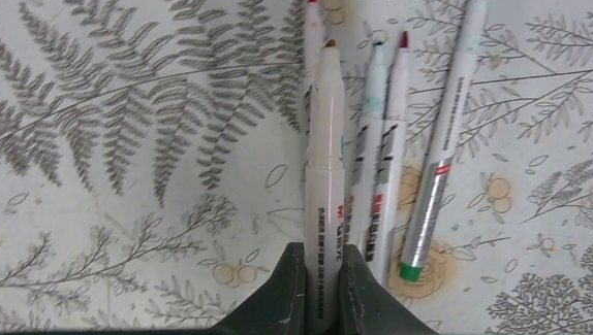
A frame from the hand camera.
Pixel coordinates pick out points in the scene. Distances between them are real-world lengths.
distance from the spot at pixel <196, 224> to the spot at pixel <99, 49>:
8.1 cm
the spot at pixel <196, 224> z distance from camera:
19.7 cm
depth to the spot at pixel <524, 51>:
19.1 cm
